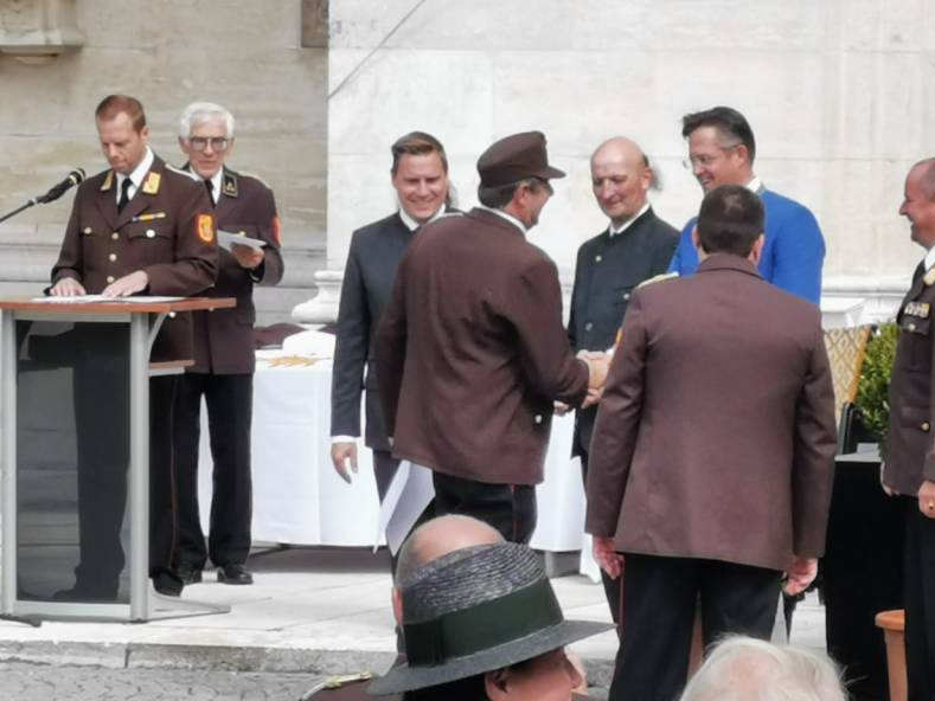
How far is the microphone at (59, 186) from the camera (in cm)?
1873.7
